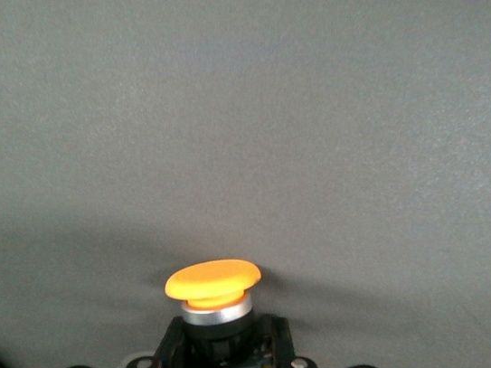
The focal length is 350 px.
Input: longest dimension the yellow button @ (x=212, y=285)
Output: About 4.0 cm.
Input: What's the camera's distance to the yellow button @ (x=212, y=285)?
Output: About 14.1 cm.
